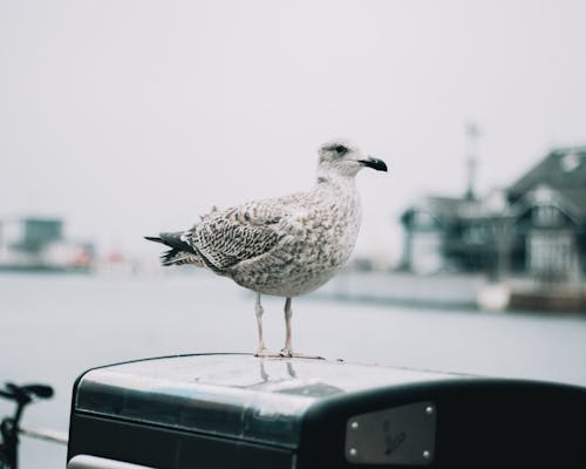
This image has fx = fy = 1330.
Seen from the camera, the seagull lies at a depth of 2.68 meters.
The distance of the metal plate at 393,435 from the seagull at 281,236 is about 0.54 meters.
Straight-line distance, the spot at 258,245 to the spot at 512,396: 0.60 meters.
Measured from the camera, the metal plate is 2.32 meters away.
The camera sees the spot at 512,396 at a depth of 2.48 meters.
The spot at 244,244 lies at roughly 2.74 meters from the camera.
Relative to the camera, the spot at 258,245 sits at a depth of 2.72 meters.
